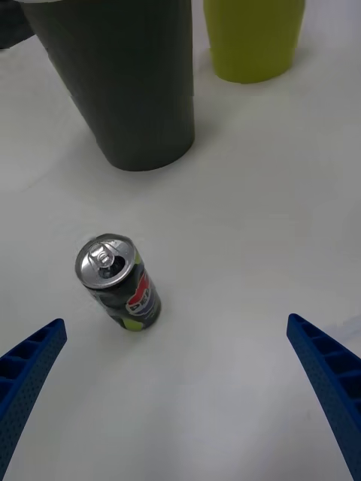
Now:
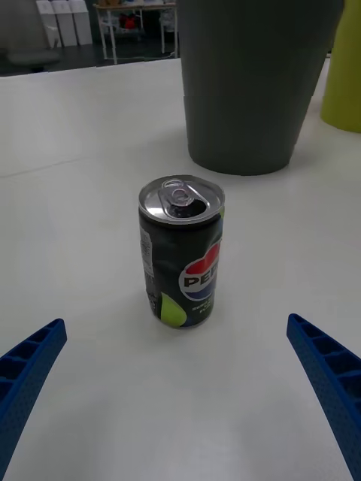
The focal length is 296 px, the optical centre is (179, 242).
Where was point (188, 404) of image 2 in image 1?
[162, 381]
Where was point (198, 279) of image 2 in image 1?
[139, 304]
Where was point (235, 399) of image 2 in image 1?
[190, 366]
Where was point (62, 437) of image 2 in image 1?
[89, 432]
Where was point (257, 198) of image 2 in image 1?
[174, 189]
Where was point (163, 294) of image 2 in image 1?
[121, 316]
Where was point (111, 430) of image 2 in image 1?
[118, 416]
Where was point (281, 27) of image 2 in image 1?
[141, 49]
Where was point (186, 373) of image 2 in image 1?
[155, 360]
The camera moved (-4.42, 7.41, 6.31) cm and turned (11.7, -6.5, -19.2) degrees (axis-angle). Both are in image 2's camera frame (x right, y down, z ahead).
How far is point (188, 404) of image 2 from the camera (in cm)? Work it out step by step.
Same point in image 1: (162, 381)
Lens distortion: small
Corrected for the turn = (162, 381) rotated by (-11.7, 6.5, 19.2) degrees = (134, 451)
Parallax in x = 134 - 188 = -54 px
Pixels from centre = 134 - 179 = -45 px
Depth = (focal length * move right - pixels from centre * move ahead) / parallax = (296 * (-4.42) - (-45) * 6.31) / (-54) = (-1308.32 - (-283.95)) / (-54) = -1024.37 / (-54) = 19.0 cm
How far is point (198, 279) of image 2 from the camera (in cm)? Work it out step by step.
Same point in image 1: (139, 304)
Lens distortion: small
Corrected for the turn = (139, 304) rotated by (-11.7, 6.5, 19.2) degrees = (142, 356)
Parallax in y = 356 - 279 = 77 px
Pixels from centre = 356 - 242 = 114 px
Depth = (focal length * move down - pixels from centre * move ahead) / parallax = (296 * 7.41 - 114 * 6.31) / 77 = (2193.36 - 719.34) / 77 = 1474.02 / 77 = 19.1 cm
